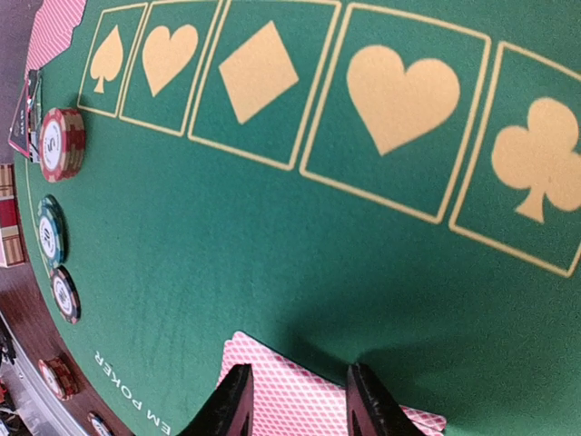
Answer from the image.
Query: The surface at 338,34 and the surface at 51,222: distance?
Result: ~183 millimeters
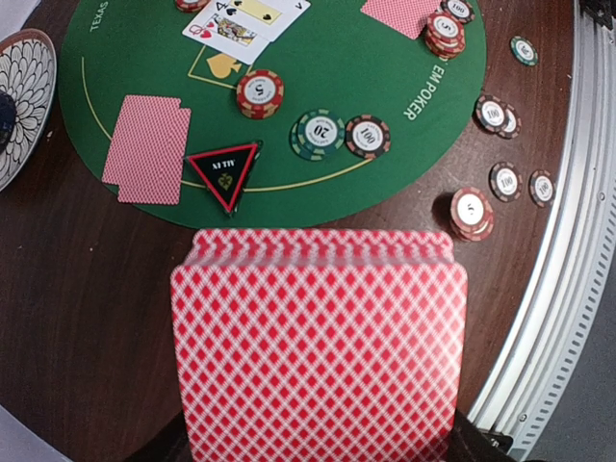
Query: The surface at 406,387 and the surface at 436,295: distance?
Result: ~21 millimeters
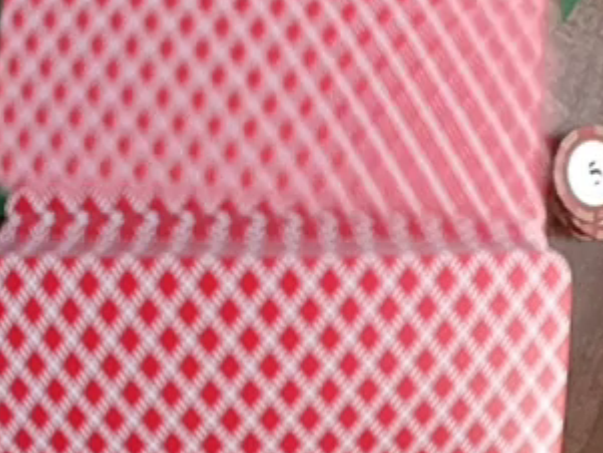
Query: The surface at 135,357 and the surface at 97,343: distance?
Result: ~4 millimeters
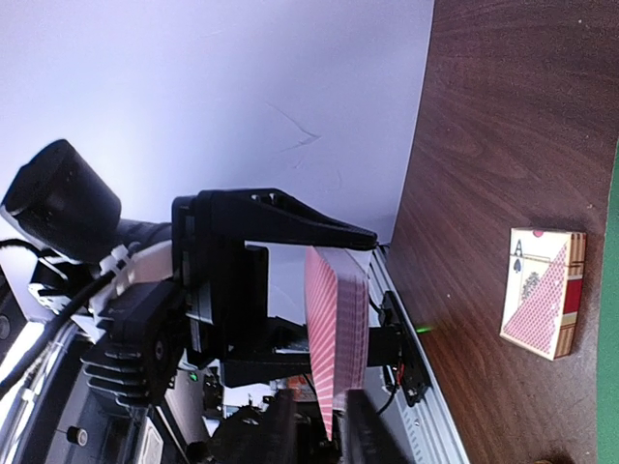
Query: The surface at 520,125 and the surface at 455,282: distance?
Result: ~191 millimeters
